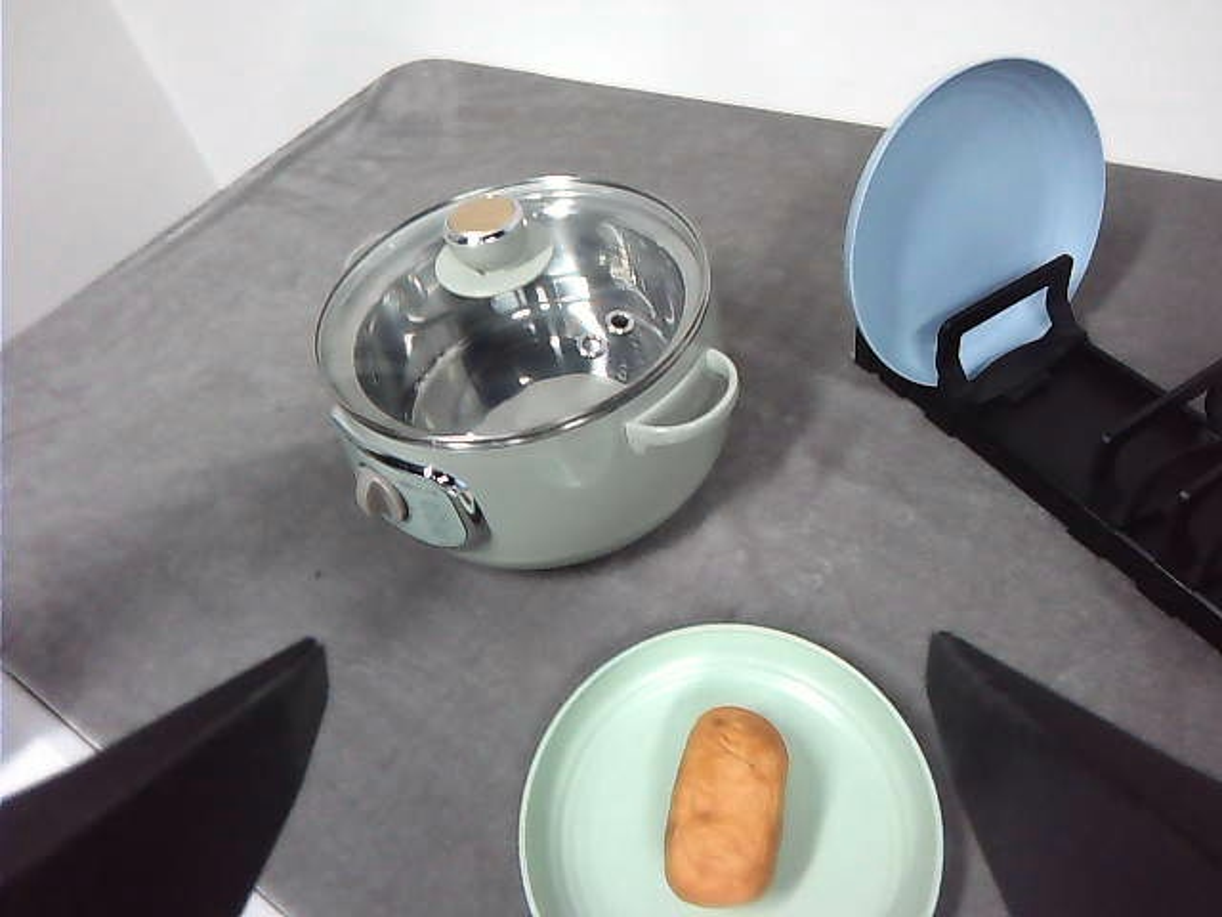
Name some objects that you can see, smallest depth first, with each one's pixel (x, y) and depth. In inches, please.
- brown bread roll: [724, 826]; 15.2 in
- light green plate: [863, 837]; 16.4 in
- black dish rack: [1133, 467]; 20.0 in
- blue plate: [997, 172]; 21.7 in
- glass pot lid: [527, 310]; 24.1 in

